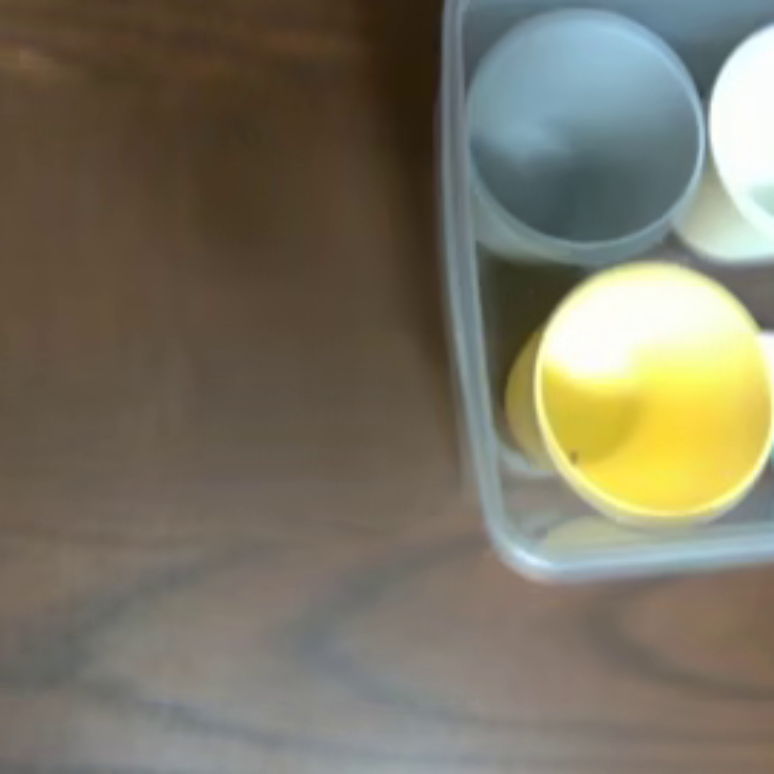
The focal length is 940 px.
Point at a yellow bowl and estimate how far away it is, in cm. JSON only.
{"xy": [637, 382], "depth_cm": 30.8}
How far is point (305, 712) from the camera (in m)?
0.34
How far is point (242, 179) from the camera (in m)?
0.37
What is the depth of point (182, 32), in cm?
37.0
